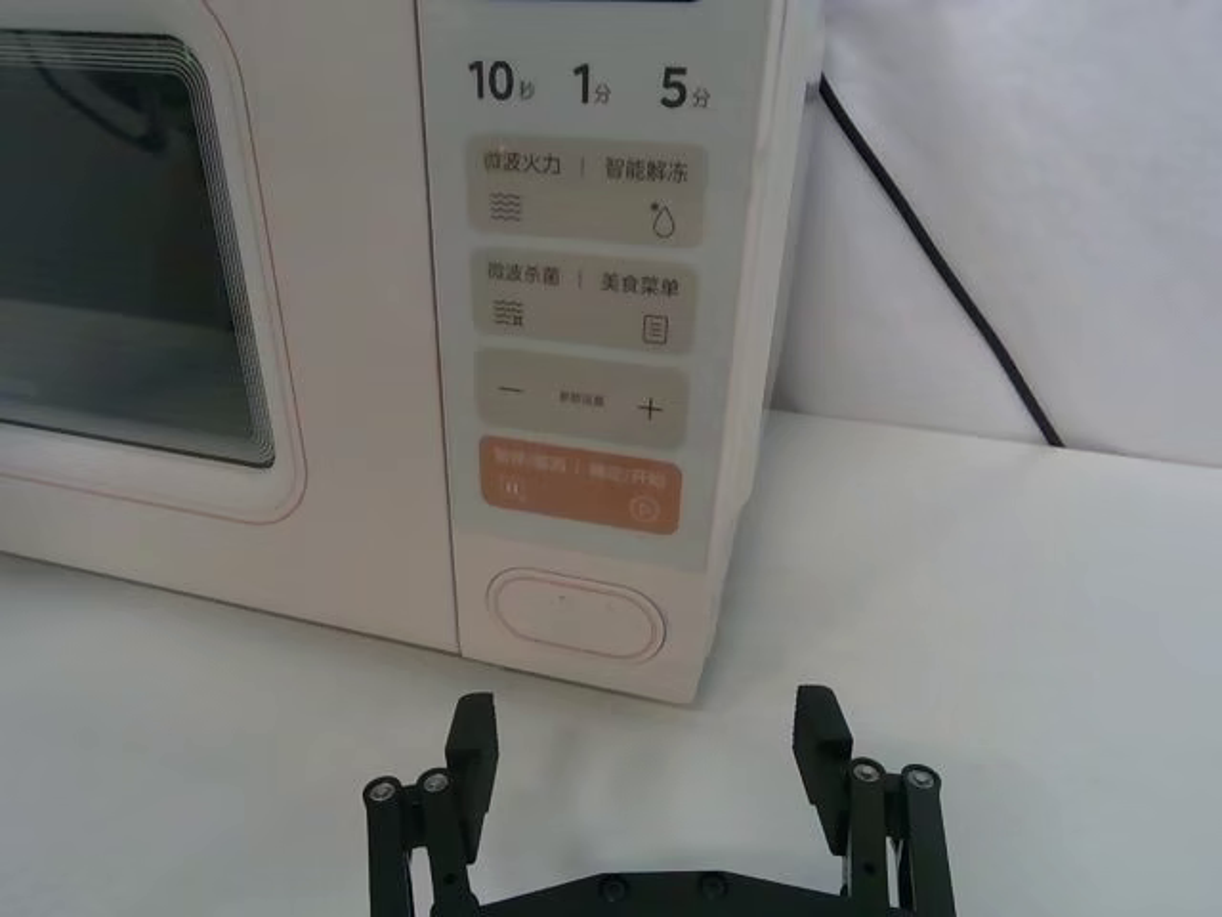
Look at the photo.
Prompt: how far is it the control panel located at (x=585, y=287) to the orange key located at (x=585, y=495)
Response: roughly 2.3 inches

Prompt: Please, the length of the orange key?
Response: roughly 2.3 inches

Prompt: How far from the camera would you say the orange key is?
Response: roughly 8.3 inches

